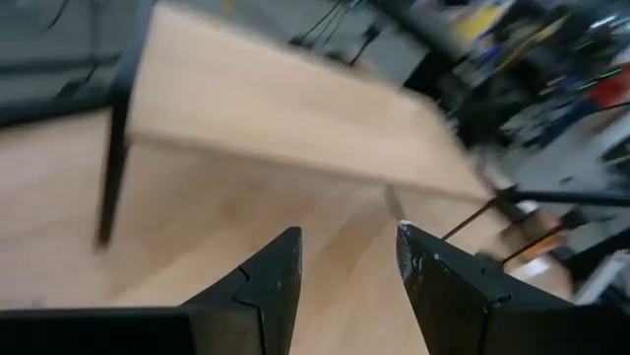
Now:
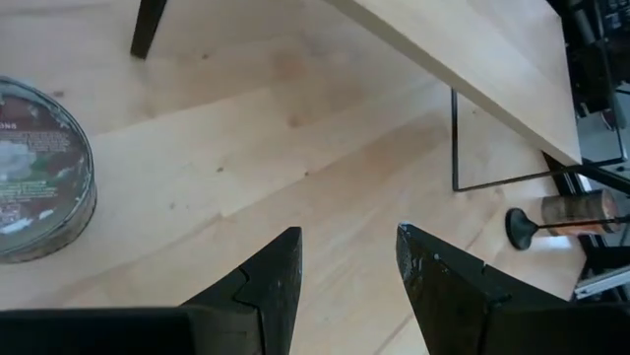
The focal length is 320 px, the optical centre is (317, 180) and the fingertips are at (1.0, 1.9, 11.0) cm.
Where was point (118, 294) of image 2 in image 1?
out of view
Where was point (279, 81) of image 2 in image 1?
[229, 222]
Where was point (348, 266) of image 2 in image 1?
out of view
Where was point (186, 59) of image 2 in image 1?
[146, 233]
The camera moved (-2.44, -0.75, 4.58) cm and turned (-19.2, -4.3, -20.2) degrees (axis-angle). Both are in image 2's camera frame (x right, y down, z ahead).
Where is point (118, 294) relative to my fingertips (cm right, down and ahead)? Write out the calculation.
Match in image 1: out of view, so can't triangulate
Depth by eye ≈ 20.7 cm
Right of the camera = (x - centre x) * depth / focal length = (118 - 317) * 20.7 / 320 = -12.9 cm
Down from the camera = (y - centre y) * depth / focal length = (294 - 180) * 20.7 / 320 = 7.4 cm
From the fingertips = (right, down, depth) - fingertips = (-12.9, 7.4, 20.7) - (1.0, 1.9, 11.0) = (-13.9, 5.5, 9.7) cm
Is that point where the fingertips would close? no
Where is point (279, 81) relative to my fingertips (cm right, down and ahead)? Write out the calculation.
Match in image 1: (229, 222)
Lens distortion: small
With the camera's turn undone = (229, 222) rotated by (19.2, 4.3, 20.2) degrees = (262, 87)
Parallax in x = 262 - 279 = -17 px
Pixels from centre = 262 - 317 = -55 px
Depth = (focal length * move right - pixels from centre * move ahead) / parallax = (320 * (-2.44) - (-55) * 4.58) / (-17) = (-780.8 - (-251.9)) / (-17) = -528.9 / (-17) = 31.1 cm
Right of the camera = (x - centre x) * depth / focal length = (279 - 317) * 31.1 / 320 = -3.7 cm
Down from the camera = (y - centre y) * depth / focal length = (81 - 180) * 31.1 / 320 = -9.6 cm
From the fingertips = (right, down, depth) - fingertips = (-3.7, -9.6, 31.1) - (1.0, 1.9, 11.0) = (-4.7, -11.5, 20.1) cm
Is that point where the fingertips would close? no
